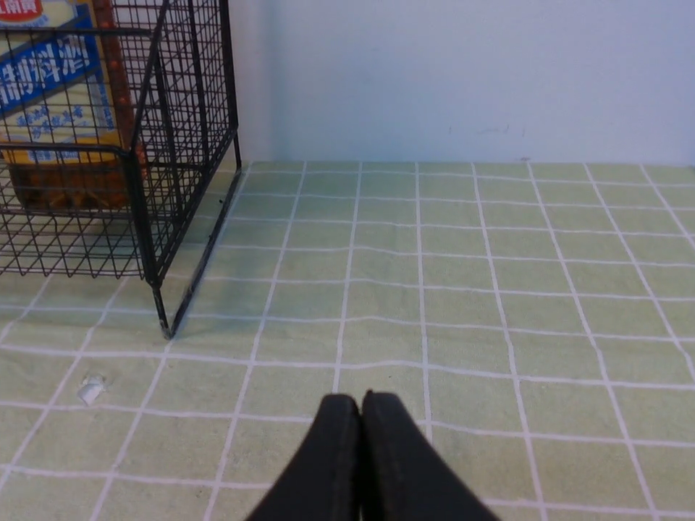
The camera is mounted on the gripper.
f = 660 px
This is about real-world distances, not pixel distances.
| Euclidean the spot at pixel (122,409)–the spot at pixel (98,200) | 17 cm. |
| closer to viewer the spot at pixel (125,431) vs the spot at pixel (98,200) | The spot at pixel (125,431). |
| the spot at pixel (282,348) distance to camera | 38 cm. |
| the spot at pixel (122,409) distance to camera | 33 cm. |
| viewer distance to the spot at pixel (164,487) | 30 cm. |
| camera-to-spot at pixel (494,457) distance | 31 cm. |
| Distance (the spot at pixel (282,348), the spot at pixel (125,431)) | 10 cm. |
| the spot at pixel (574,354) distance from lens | 38 cm. |
